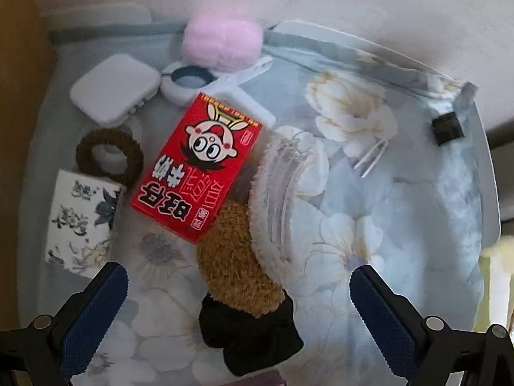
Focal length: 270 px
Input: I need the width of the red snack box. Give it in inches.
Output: 1.9 in
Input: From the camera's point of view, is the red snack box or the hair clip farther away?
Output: The hair clip
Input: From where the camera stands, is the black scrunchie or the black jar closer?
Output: The black scrunchie
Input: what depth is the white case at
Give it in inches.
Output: 6.2 in
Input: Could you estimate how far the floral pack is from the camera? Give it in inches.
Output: 5.4 in
